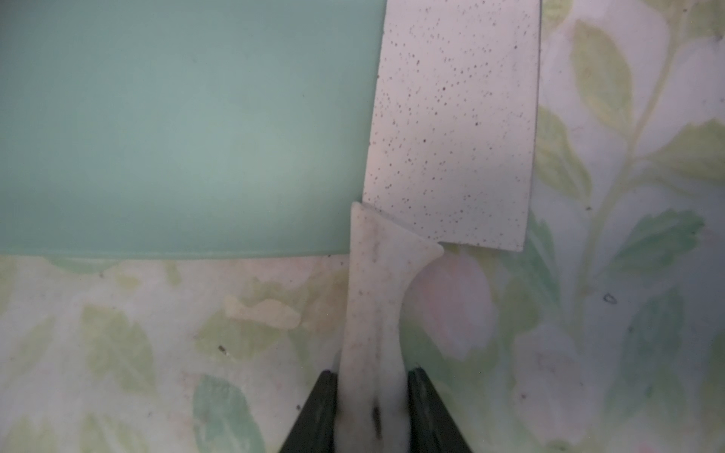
Tell me if the surface at x=655, y=265 is beyond 30 cm from the camera. Answer yes or no. no
The surface at x=451, y=424 and the cutting board at x=176, y=117: which of them is farther from the lens? cutting board at x=176, y=117
Estimate depth: the surface at x=291, y=170. I need it in cm. Number only. 10.1
Distance between the surface at x=291, y=170 and the cutting board at x=176, y=117 please
I need it in cm. Number only. 4.8
